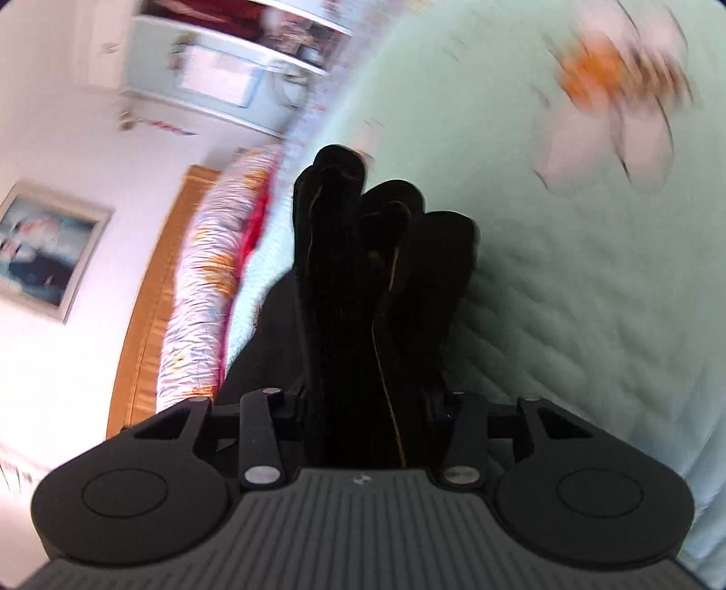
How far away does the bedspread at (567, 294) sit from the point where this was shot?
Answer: 14.0 cm
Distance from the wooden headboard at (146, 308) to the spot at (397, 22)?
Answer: 152.1 cm
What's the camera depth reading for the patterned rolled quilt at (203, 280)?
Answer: 116.3 cm
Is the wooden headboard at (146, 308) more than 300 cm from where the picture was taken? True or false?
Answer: false
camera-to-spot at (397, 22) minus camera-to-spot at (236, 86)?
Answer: -144.9 cm
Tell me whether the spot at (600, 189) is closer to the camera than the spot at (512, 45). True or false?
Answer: true
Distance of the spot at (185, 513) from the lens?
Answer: 4.4 cm
